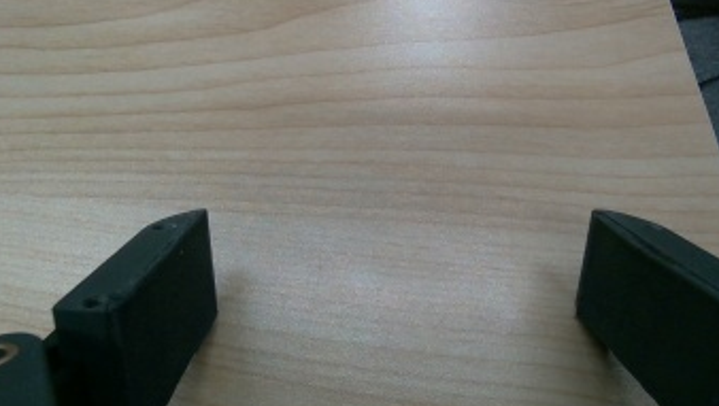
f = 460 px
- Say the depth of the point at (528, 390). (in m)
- 0.094 metres
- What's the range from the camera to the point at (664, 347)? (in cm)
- 6.9 centimetres
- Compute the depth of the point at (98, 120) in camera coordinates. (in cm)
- 12.8 centimetres
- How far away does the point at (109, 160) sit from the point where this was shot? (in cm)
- 12.1 centimetres
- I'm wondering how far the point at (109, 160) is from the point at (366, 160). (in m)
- 0.068 metres
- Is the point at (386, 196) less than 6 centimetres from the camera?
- No
